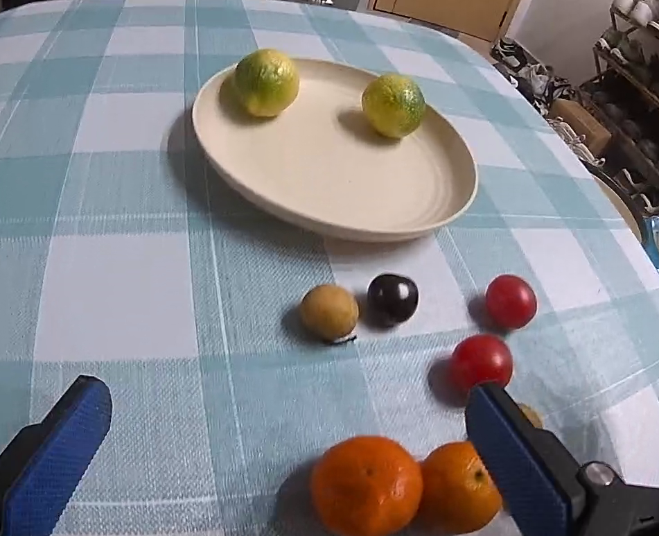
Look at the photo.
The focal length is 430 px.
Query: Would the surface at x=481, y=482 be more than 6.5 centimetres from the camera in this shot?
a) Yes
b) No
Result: a) Yes
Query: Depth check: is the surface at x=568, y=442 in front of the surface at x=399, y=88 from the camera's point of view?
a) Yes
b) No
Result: a) Yes
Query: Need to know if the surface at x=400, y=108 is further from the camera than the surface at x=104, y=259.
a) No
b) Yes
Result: b) Yes
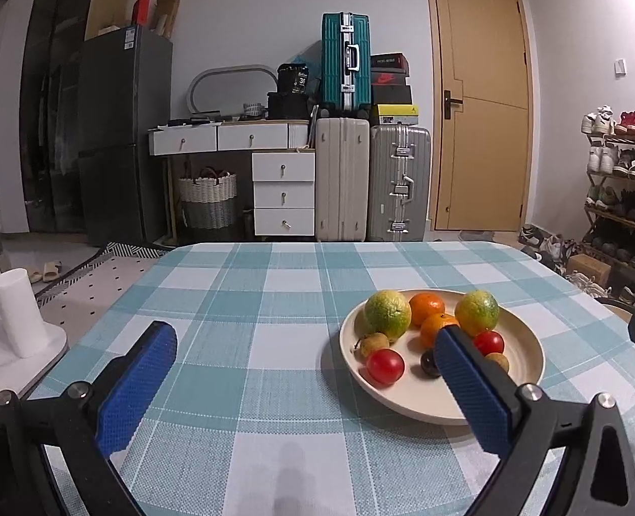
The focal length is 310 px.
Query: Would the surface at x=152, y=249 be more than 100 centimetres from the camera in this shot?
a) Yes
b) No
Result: a) Yes
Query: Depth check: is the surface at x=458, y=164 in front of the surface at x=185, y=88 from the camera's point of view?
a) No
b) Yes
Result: a) No
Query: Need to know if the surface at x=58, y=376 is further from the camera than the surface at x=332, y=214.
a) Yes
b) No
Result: b) No
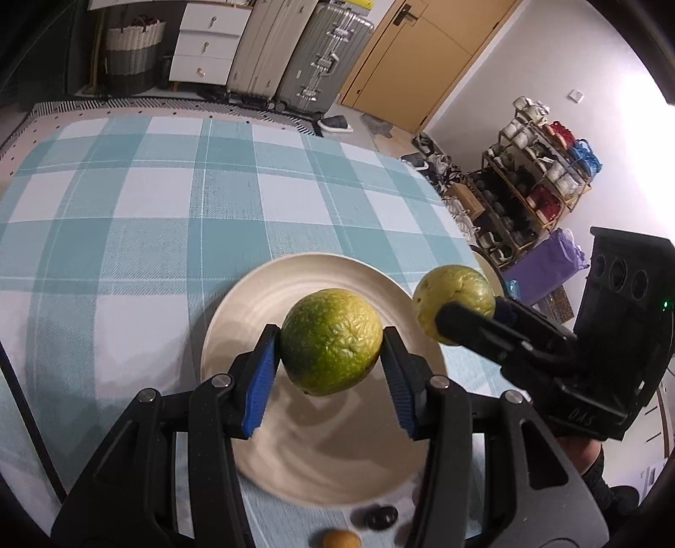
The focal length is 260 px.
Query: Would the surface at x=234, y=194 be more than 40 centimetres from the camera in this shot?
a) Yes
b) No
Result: b) No
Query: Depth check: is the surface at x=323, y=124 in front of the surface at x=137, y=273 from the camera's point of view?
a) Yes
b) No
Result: b) No
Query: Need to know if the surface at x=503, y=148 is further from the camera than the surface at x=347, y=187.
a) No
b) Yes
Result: b) Yes
